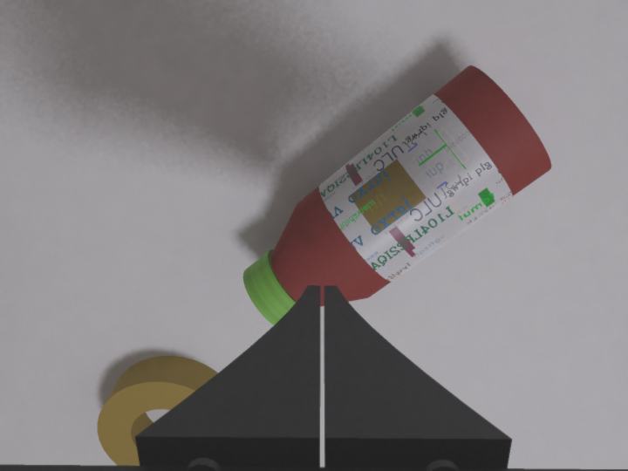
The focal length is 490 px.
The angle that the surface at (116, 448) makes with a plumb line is 90 deg.
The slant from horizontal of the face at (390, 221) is 10 deg.
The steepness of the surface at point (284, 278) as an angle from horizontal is 37 deg.
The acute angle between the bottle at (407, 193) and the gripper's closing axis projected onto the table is 40 deg.
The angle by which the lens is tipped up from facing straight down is 23 deg.
